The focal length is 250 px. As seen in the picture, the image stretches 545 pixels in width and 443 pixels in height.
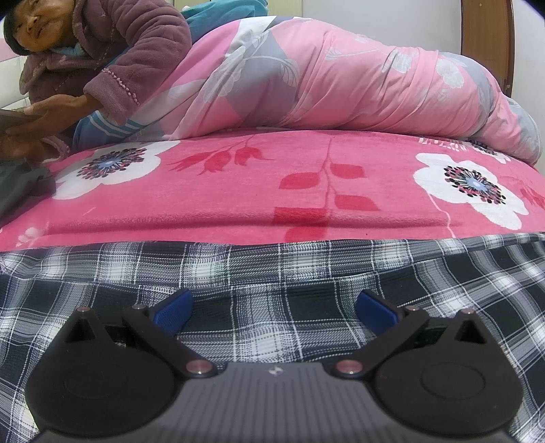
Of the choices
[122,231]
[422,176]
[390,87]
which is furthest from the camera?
[390,87]

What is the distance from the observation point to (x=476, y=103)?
1.481 feet

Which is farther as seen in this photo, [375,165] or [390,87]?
[390,87]

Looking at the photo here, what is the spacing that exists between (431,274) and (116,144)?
0.58 meters

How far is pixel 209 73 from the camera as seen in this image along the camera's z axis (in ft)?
1.29

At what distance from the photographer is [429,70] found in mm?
424

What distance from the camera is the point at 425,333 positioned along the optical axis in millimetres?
79

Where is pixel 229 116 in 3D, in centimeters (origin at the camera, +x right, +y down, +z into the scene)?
(-8.5, -21.2, 43.5)

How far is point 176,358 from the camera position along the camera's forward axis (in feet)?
0.21

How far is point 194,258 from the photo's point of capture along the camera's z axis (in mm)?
168

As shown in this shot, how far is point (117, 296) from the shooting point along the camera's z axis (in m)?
0.14

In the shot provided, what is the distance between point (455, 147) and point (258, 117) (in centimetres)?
45.2

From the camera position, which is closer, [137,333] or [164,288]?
[137,333]

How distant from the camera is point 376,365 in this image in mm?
61

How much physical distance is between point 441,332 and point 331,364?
5.0cm

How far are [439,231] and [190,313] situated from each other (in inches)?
9.33

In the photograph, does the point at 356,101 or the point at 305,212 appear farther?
the point at 356,101

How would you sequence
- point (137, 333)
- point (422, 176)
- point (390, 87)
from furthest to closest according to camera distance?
point (390, 87) → point (422, 176) → point (137, 333)

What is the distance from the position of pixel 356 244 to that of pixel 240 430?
6.33 inches

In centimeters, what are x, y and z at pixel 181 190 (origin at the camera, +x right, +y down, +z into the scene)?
(-10.9, -4.8, 28.0)

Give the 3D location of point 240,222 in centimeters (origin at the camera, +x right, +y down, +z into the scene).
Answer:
(-3.1, -0.8, 22.5)

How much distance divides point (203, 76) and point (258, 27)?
0.518 ft

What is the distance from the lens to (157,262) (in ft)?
0.53
